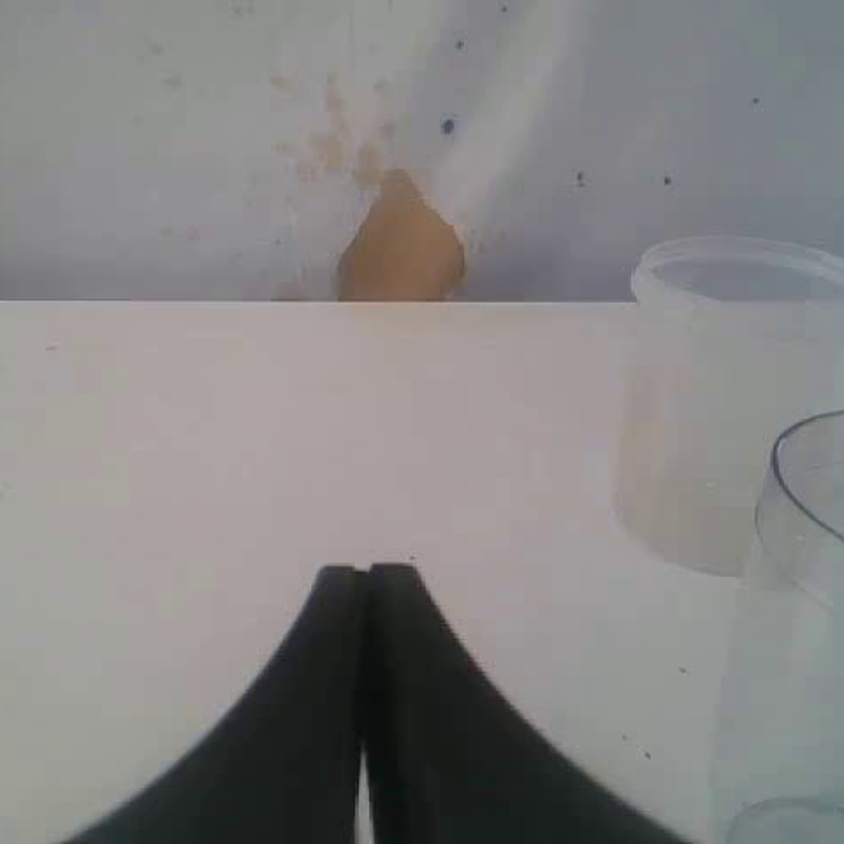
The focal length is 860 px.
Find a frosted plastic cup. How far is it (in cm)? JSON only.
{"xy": [748, 324], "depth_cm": 35.2}
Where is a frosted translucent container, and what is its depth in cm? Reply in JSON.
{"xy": [818, 711], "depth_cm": 24.4}
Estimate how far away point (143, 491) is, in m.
0.469
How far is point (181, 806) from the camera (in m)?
0.065
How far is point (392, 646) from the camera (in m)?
0.097
